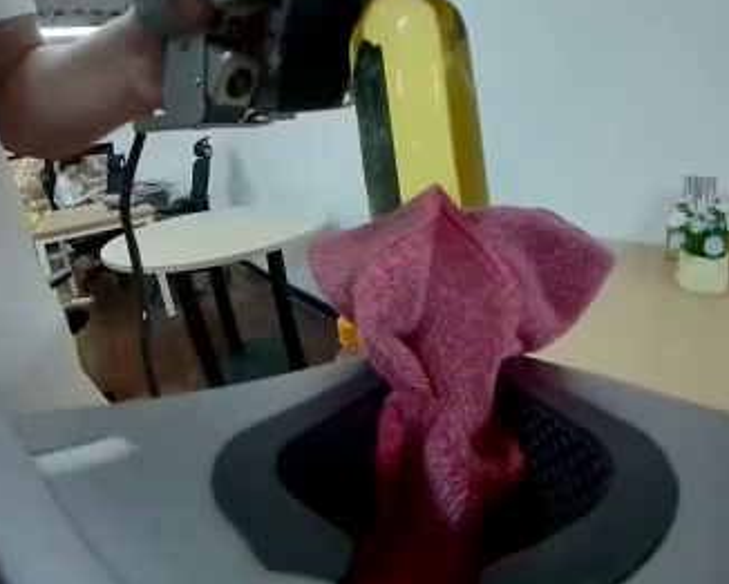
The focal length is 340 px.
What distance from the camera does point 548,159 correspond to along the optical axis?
0.812 meters

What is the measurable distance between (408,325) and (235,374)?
2.023 metres

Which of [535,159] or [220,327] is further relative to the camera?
[220,327]

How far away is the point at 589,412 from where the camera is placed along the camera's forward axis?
7.1cm

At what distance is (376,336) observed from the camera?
0.300 ft

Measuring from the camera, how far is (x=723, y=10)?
298 millimetres

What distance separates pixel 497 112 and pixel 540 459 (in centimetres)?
103.7

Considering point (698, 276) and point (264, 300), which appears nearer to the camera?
point (698, 276)

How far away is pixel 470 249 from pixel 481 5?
111.7 cm

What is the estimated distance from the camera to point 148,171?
4.446 metres

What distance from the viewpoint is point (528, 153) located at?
84.9 cm

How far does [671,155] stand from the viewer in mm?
558

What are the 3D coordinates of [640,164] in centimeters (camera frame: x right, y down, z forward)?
(69.6, -28.9, 62.8)

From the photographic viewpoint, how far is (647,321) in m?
0.450

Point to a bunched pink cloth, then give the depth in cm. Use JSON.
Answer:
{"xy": [459, 307], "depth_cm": 9.1}

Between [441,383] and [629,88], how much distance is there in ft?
3.070

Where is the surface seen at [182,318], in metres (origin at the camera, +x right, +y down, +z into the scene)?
(-1.338, 0.242, 2.536)

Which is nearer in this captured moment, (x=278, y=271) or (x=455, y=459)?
(x=455, y=459)
